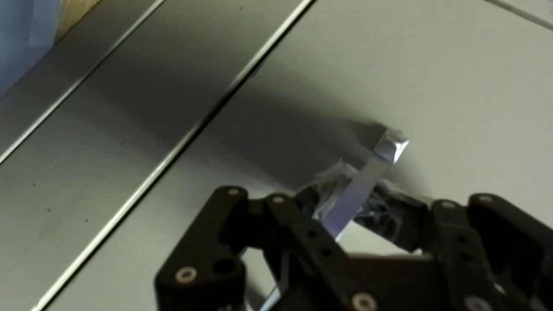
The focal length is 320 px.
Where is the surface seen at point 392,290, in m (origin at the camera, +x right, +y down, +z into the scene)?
(0.029, 0.035, 0.082)

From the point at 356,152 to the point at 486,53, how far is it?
0.289ft

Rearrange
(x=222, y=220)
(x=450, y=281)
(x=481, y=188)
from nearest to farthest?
(x=450, y=281)
(x=222, y=220)
(x=481, y=188)

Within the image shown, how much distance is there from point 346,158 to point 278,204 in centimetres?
5.4

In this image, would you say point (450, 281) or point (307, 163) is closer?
point (450, 281)

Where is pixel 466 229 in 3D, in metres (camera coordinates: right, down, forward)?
(0.057, 0.022, 0.097)

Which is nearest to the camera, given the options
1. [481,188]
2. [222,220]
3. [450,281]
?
[450,281]

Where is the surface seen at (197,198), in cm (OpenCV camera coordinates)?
(-4.0, 2.1, 15.5)

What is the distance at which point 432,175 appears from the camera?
150mm

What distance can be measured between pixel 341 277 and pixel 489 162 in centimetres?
11.5

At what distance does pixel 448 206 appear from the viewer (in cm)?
11.7

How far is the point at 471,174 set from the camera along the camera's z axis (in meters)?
0.148

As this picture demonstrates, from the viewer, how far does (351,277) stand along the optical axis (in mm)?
76

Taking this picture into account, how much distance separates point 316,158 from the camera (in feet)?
0.511

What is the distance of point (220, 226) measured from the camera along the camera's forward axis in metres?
0.103

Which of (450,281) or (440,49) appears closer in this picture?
(450,281)

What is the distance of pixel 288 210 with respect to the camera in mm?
116

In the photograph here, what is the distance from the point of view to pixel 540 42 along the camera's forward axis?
0.165 m

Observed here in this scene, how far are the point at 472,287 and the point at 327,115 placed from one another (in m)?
0.104

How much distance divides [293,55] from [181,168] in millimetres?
85

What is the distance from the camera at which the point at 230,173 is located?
157mm

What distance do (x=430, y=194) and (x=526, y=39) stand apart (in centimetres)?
10.1

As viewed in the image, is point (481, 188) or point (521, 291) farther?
point (481, 188)
